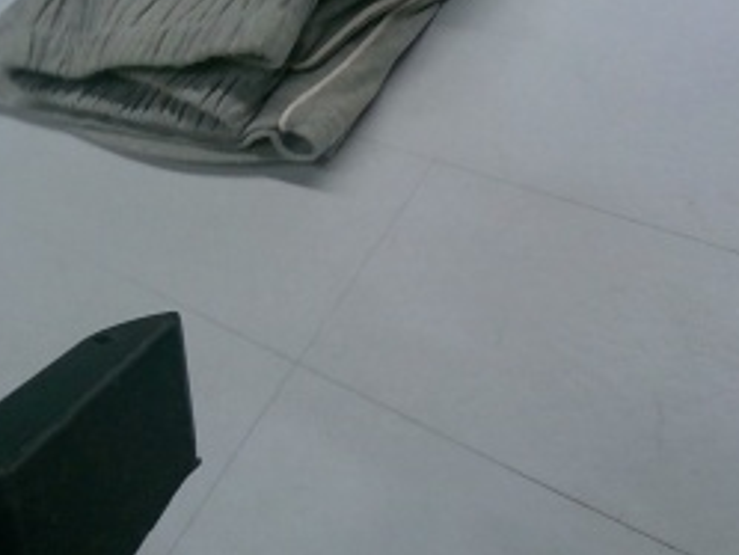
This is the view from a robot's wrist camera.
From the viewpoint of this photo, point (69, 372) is 7.6 centimeters away.
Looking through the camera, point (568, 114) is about 24.0 centimeters away.
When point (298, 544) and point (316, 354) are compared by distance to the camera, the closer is point (298, 544).
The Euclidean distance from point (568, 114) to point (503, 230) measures 5.8 centimeters.
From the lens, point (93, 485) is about 7.0 centimeters away.
